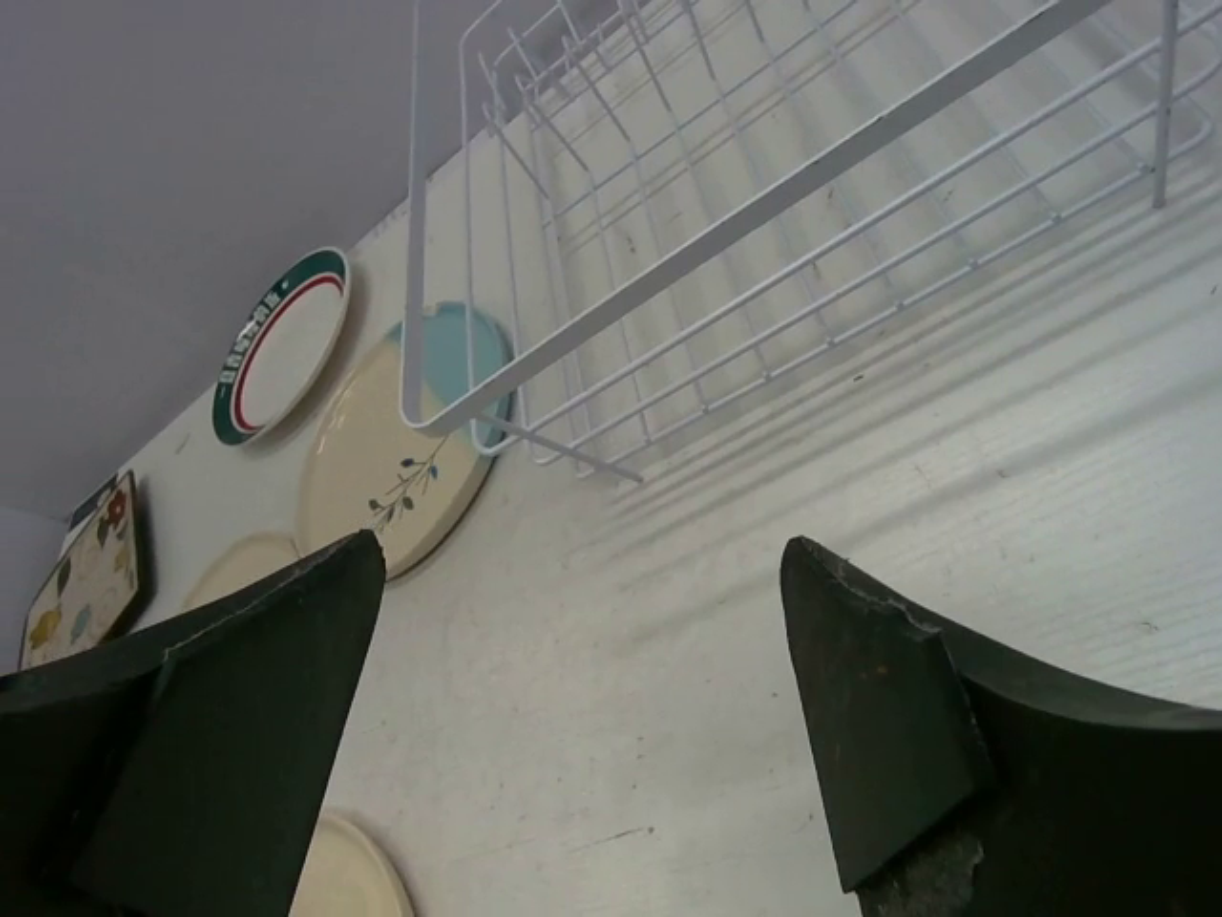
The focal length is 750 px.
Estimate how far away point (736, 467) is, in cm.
33.6
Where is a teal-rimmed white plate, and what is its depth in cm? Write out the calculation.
Location: (287, 339)
Endpoints: (226, 442), (340, 252)
Size in pixels = sqrt((340 - 226)**2 + (442 - 252)**2) = 222 px
True size ~ 20.0 cm
Distance from the camera = focal length * true size / size in pixels = 750 * 20.0 / 222 = 67.6 cm
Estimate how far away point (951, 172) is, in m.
0.263
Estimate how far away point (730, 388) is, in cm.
35.6
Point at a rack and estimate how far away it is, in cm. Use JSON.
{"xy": [707, 195], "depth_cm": 42.2}
